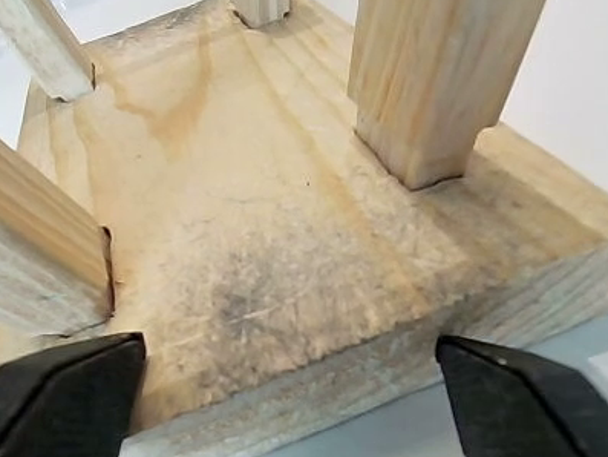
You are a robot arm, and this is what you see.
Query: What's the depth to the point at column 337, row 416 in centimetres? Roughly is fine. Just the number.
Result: 10
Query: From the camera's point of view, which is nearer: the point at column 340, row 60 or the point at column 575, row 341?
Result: point at column 575, row 341
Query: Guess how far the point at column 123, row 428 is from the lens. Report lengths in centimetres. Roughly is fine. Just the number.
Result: 8
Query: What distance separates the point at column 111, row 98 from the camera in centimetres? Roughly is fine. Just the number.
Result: 21
